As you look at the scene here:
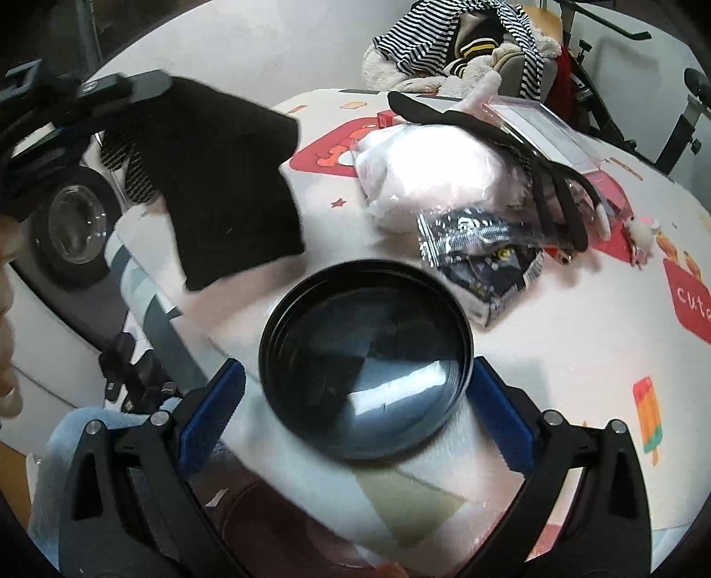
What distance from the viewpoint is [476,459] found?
8.9cm

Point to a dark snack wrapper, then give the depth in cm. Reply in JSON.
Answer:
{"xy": [480, 258], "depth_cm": 13.3}

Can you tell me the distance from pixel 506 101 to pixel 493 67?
1.334 feet

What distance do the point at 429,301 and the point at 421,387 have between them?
0.134ft

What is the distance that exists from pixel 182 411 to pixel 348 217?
6.51 inches

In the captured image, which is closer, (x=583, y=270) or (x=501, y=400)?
(x=501, y=400)

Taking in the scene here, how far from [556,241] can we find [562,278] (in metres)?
0.025

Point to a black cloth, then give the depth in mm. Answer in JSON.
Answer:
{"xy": [221, 178], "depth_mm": 110}

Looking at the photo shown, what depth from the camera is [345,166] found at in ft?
0.827

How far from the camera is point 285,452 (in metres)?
0.107

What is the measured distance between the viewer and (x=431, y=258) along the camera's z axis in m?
0.136

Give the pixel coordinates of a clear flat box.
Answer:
[541, 129]

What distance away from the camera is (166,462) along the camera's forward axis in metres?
0.045

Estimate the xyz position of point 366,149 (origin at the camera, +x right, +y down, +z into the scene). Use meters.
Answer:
(0.008, -0.105, 0.195)

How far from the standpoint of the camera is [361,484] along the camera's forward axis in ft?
0.306

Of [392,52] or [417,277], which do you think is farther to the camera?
[392,52]

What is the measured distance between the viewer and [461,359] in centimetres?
11.0

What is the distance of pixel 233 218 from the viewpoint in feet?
0.409

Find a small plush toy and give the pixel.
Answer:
(640,230)

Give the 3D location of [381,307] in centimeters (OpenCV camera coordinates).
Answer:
(1.3, 1.1, 13.3)

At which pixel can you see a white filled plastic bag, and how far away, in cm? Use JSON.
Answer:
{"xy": [427, 178], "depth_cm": 14.0}

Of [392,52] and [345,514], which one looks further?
[392,52]

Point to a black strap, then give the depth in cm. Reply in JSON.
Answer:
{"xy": [547, 178], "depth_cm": 12.2}
